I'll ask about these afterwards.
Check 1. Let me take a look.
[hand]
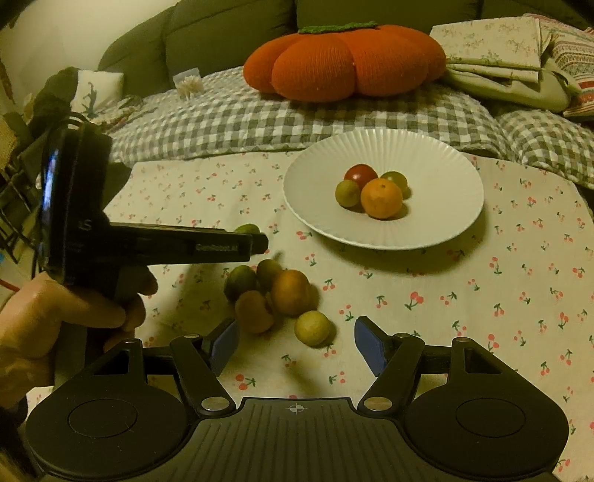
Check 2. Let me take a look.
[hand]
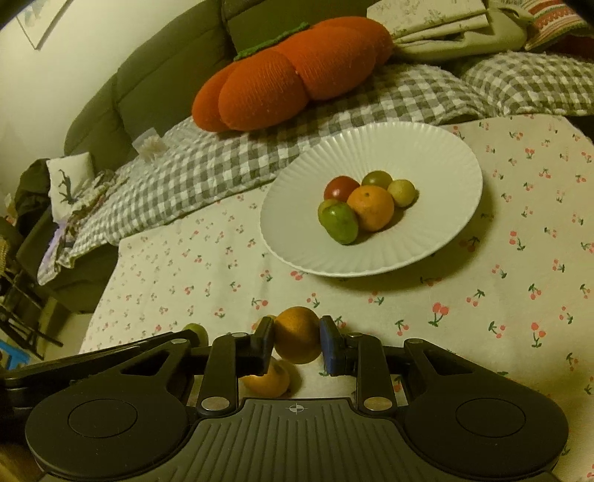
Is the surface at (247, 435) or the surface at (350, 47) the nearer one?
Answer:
The surface at (247, 435)
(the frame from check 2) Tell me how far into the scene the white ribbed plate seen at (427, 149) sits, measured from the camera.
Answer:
24.5 centimetres
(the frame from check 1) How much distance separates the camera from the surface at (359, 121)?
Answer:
36.2 centimetres
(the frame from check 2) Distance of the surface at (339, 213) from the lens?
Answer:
21.7 centimetres
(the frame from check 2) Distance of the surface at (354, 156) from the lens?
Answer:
30.0 centimetres
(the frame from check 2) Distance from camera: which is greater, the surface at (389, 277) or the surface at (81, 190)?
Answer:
The surface at (81, 190)
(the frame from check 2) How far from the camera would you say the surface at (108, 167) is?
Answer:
98.3 centimetres
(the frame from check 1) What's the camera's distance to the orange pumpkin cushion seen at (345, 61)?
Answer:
31.1 centimetres
